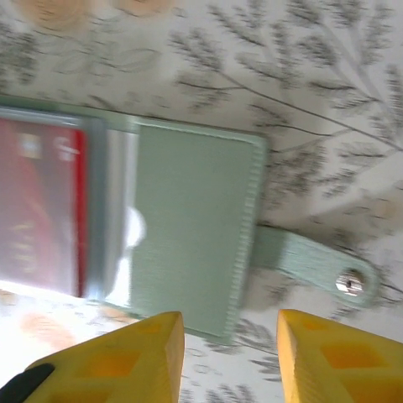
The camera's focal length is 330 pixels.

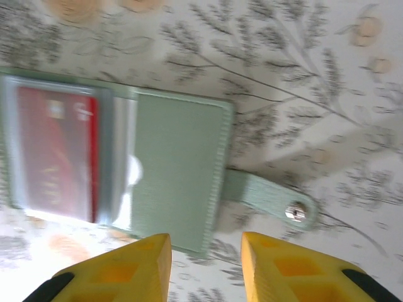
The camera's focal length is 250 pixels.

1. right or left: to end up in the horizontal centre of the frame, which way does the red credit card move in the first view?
Right.
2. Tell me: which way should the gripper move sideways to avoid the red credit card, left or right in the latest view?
Right.
